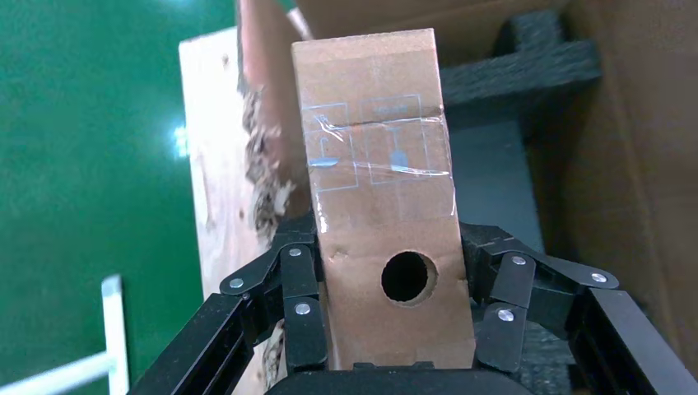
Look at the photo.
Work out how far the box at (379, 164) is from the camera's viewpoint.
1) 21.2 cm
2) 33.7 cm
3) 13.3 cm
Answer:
3
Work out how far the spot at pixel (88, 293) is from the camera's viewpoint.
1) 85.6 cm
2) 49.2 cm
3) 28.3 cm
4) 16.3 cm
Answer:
2
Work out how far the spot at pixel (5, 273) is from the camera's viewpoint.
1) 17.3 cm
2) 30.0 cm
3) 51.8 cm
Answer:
3
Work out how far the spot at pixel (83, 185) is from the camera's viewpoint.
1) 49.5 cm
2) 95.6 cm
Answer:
1
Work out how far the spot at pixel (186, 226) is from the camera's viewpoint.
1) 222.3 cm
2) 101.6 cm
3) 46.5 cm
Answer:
3
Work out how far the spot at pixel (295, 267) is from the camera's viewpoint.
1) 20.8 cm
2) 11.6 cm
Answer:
2
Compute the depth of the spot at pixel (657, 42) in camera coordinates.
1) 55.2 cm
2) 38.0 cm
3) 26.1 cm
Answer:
3
